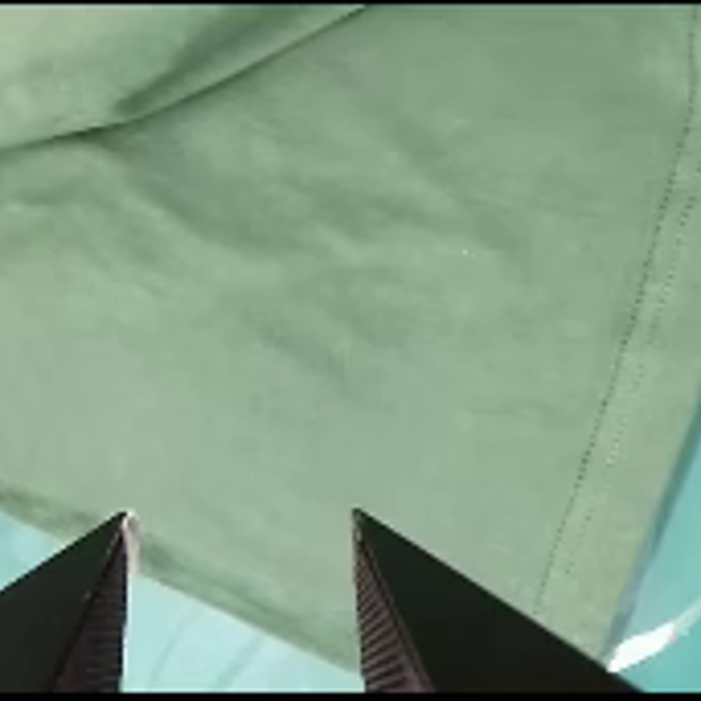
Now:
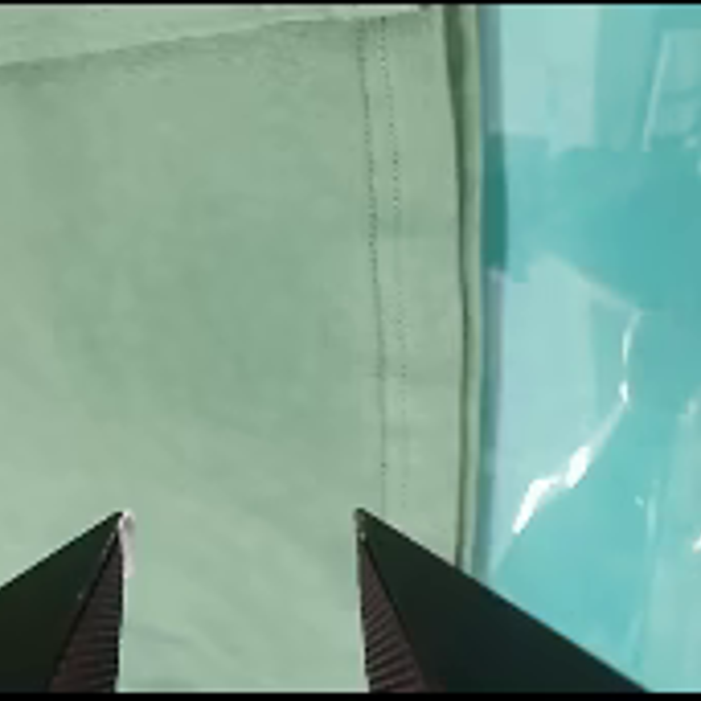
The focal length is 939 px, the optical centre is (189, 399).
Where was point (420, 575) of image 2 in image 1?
on the gripper
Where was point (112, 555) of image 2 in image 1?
on the gripper
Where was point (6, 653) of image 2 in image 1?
on the gripper
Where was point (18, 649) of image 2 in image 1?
on the gripper
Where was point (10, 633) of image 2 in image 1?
on the gripper
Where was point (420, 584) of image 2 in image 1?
on the gripper
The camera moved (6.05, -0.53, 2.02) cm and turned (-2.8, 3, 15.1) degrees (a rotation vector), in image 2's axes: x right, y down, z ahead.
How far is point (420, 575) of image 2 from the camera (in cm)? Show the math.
Same point in image 1: it moves with the camera, so can't triangulate
Depth ≈ 13.6 cm
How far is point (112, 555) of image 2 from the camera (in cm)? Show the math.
Same point in image 1: it moves with the camera, so can't triangulate
Depth ≈ 14.6 cm
